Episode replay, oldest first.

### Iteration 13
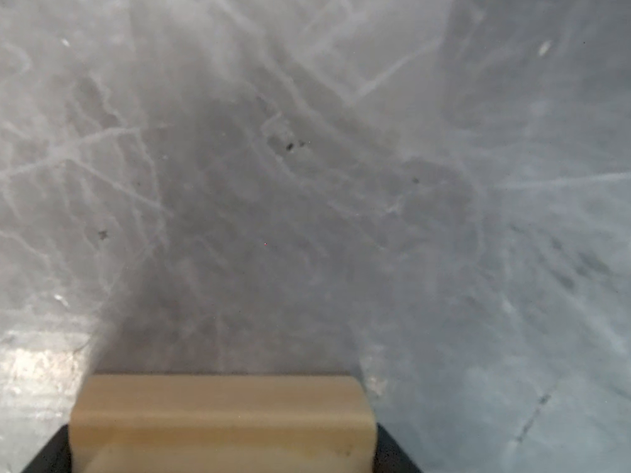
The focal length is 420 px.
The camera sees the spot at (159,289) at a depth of 87 mm.

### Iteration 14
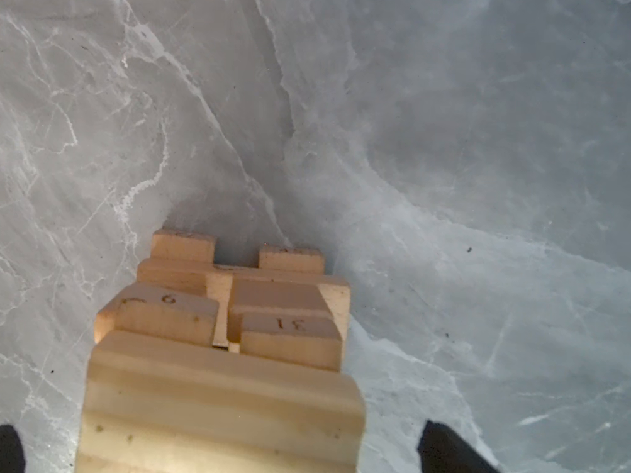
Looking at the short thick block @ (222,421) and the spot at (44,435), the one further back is the spot at (44,435).
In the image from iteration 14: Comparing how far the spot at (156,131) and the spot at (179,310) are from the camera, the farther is the spot at (156,131).
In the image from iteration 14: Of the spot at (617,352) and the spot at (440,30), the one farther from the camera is the spot at (617,352).
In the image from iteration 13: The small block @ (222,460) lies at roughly 82 mm from the camera.
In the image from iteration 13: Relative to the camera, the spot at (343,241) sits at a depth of 93 mm.
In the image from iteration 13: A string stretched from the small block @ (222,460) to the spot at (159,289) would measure 34 mm.
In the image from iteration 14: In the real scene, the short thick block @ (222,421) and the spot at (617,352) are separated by 174 mm, point to point.
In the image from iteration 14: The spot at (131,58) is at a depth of 157 mm.
